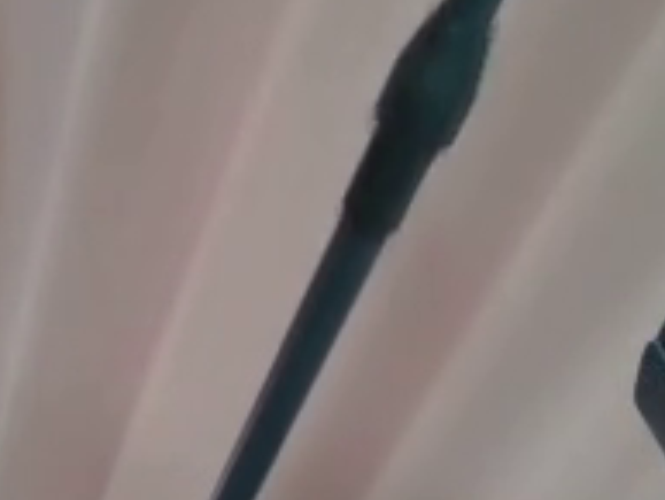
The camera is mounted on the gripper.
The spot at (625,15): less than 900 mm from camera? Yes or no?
yes
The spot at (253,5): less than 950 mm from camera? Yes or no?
yes
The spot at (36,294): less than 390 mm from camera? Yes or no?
no
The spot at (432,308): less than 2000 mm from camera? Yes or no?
yes
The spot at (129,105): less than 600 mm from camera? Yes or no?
no
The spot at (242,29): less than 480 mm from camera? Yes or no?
no
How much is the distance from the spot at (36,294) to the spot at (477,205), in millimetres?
about 330 mm
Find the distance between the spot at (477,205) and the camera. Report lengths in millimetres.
about 751 mm
